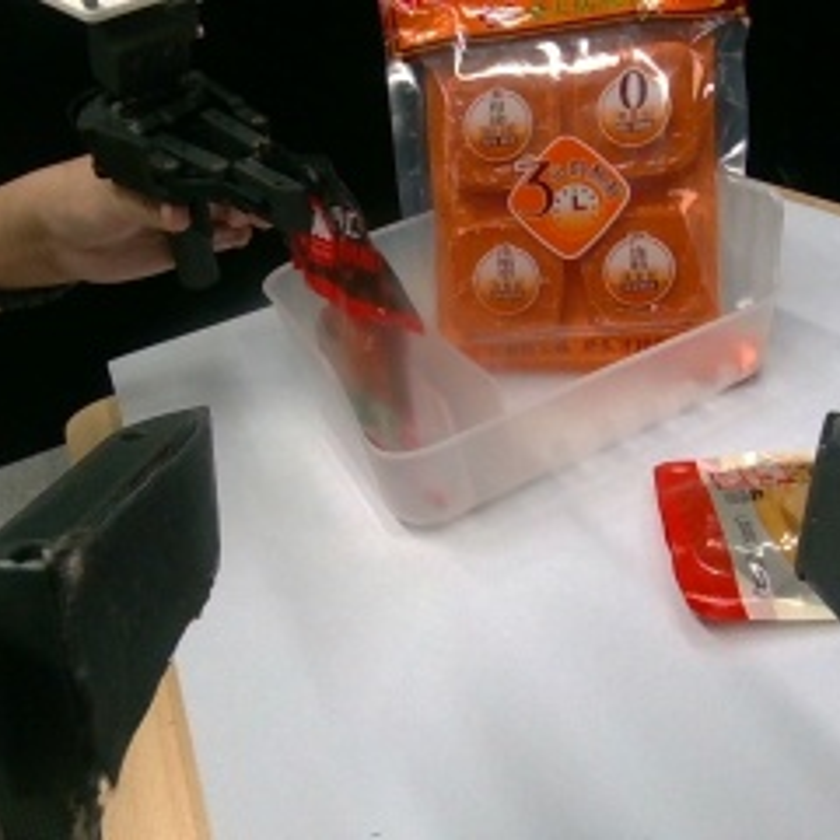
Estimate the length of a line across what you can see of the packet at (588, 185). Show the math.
Real size ≈ 16.5 cm
Edge pixels: (400, 185), (715, 185)
Size in the image = 715 - 400 = 315 px
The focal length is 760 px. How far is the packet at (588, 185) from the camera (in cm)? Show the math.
Distance from the camera = focal length · real size / size in the image = 760 · 16.5 / 315 = 39.8 cm
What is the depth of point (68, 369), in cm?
135.8
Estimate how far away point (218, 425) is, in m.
0.459
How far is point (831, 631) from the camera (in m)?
0.268
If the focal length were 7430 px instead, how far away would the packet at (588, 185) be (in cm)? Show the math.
Distance from the camera = focal length · real size / size in the image = 7430 · 16.5 / 315 = 389.2 cm
